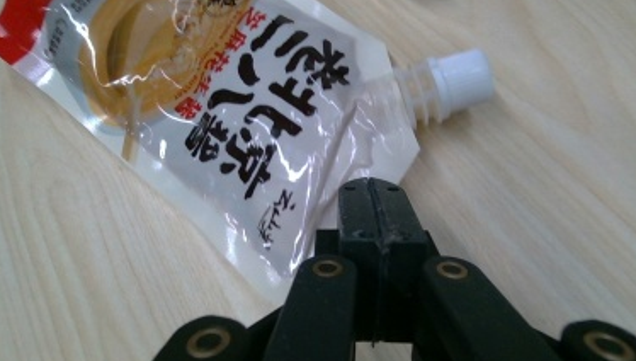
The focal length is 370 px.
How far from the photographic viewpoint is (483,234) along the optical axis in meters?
0.117

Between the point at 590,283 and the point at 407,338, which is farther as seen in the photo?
the point at 590,283

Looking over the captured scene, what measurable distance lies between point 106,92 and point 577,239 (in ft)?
0.558

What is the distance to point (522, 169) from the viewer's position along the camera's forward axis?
0.398ft

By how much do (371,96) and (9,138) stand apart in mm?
142

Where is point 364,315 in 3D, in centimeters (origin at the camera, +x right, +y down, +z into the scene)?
(1.0, 2.9, 7.8)

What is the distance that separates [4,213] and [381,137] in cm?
14.0

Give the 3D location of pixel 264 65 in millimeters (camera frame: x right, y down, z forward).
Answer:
(-18, -40, 129)

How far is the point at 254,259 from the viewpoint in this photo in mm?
123

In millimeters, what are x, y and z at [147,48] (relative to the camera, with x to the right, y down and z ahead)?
(-63, -48, 137)

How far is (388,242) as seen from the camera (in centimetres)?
7.4

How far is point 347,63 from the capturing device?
0.416 ft

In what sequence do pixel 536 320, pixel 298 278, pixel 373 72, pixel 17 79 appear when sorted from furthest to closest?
pixel 17 79 > pixel 373 72 > pixel 536 320 > pixel 298 278

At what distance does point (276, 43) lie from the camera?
5.12 inches

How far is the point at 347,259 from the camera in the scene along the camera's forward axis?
7.6 cm

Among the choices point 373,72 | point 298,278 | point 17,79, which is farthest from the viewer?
point 17,79

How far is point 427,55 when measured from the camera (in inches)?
5.38

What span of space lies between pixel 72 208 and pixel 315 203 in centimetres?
9.6

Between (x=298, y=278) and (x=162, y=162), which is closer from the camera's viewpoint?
(x=298, y=278)

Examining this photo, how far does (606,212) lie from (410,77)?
0.076m

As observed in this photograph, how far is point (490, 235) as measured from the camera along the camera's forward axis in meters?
0.117

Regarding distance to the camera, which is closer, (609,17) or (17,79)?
(609,17)

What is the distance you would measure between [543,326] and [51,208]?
0.171m
